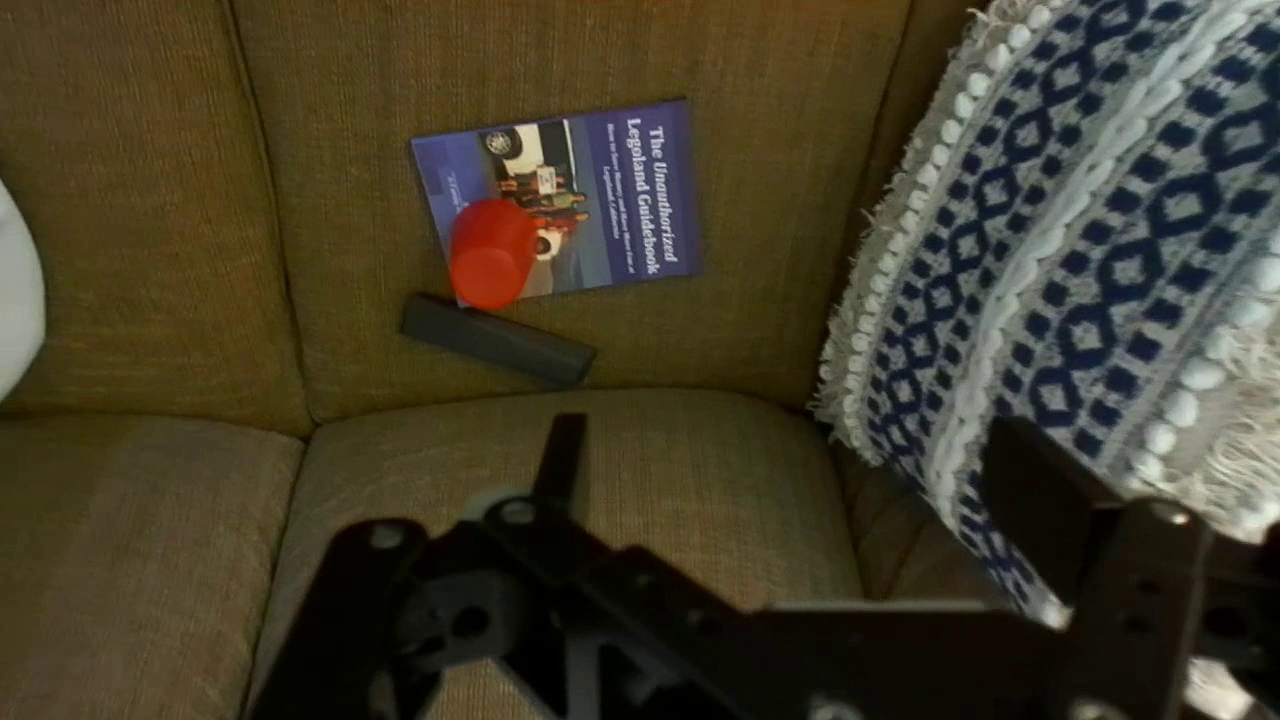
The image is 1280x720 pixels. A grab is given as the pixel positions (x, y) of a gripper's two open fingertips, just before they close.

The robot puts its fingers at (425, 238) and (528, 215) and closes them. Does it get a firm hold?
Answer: No

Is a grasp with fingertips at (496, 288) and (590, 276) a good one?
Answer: No

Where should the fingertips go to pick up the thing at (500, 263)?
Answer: [[439, 245], [541, 267]]

